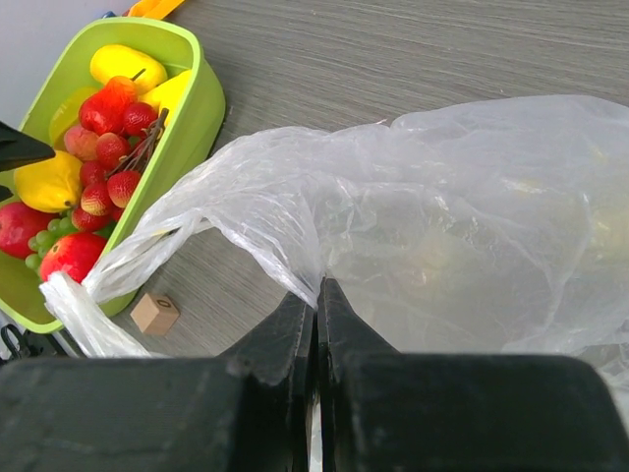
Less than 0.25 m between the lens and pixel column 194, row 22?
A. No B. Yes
A. No
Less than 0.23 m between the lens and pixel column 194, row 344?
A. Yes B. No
B. No
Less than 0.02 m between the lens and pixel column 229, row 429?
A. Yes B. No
B. No
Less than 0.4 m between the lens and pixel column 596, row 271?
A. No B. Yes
B. Yes
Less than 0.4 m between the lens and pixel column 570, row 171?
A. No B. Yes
B. Yes
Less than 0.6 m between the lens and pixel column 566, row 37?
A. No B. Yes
B. Yes
